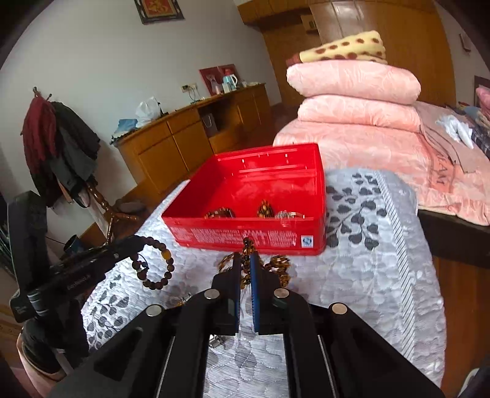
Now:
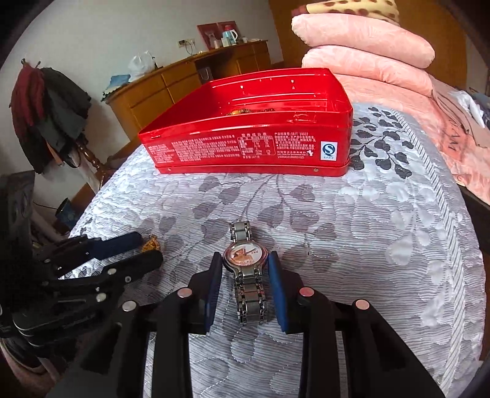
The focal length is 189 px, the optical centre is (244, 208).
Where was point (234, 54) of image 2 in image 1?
[234, 99]
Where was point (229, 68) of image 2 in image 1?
[230, 113]
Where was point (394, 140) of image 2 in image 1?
[370, 210]
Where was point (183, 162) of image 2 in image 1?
[200, 242]
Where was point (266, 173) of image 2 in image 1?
[263, 254]
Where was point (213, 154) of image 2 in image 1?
[223, 241]
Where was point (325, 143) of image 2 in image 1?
[304, 236]
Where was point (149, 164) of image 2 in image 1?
[168, 234]
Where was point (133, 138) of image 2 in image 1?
[140, 182]
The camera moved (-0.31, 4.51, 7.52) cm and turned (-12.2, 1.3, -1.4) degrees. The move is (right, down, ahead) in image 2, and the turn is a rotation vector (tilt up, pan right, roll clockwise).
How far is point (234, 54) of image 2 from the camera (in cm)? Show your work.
Match in image 1: (234, 99)
Lens distortion: too large to triangulate
Depth ≈ 162.8 cm
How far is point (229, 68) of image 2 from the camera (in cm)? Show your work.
Match in image 1: (230, 113)
Lens distortion: too large to triangulate
Depth ≈ 179.9 cm
